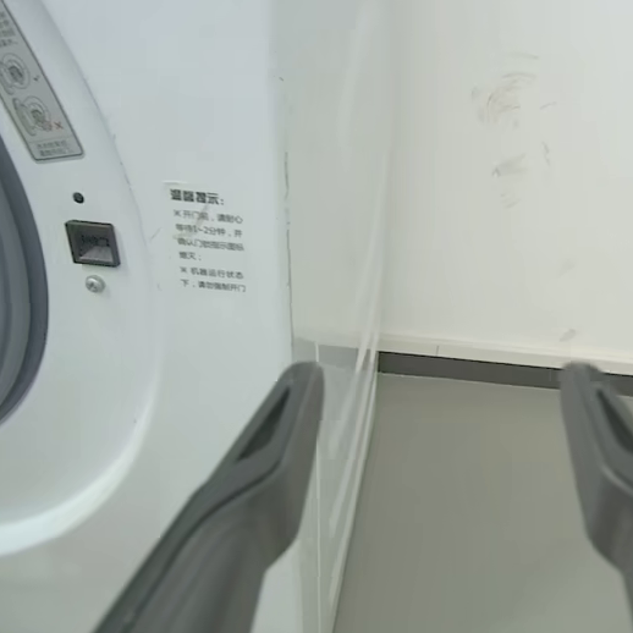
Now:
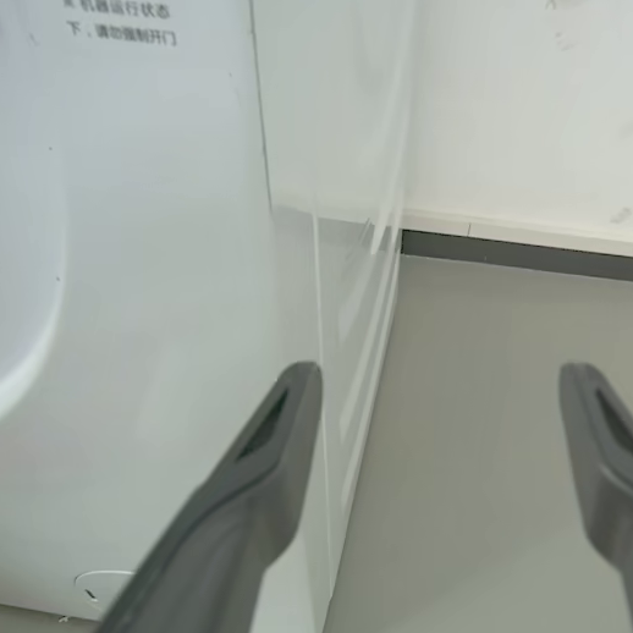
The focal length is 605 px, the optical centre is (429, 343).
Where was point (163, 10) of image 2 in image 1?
[239, 275]
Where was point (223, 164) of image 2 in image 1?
[267, 353]
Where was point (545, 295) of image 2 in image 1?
[507, 406]
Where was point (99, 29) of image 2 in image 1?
[200, 283]
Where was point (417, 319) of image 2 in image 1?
[394, 432]
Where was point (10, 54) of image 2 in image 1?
[133, 286]
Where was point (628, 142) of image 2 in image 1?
[568, 277]
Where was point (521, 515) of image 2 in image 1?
[489, 606]
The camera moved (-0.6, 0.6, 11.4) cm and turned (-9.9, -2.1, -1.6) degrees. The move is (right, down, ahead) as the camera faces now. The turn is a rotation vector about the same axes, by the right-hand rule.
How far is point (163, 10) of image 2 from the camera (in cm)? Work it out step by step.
Match in image 1: (239, 275)
Lens distortion: small
With the camera's turn undone = (239, 275) rotated by (9.9, 2.1, 1.6) degrees = (260, 162)
Shift in y = 162 - 10 = 152 px
Pixels from centre = 162 - 343 = -181 px
Depth = (focal length × move down - pixels from centre × move ahead) / shift = (605 × 0.6 - (-181) × 11.4) / 152 = (363 - (-2063.4)) / 152 = 2426.4 / 152 = 16.0 cm
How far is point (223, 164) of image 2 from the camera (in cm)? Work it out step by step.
Match in image 1: (267, 353)
Lens distortion: small
With the camera's turn undone = (267, 353) rotated by (9.9, 2.1, 1.6) degrees = (290, 244)
Shift in y = 244 - 164 = 80 px
Pixels from centre = 244 - 343 = -99 px
Depth = (focal length × move down - pixels from centre × move ahead) / shift = (605 × 0.6 - (-99) × 11.4) / 80 = (363 - (-1128.6)) / 80 = 1491.6 / 80 = 18.6 cm
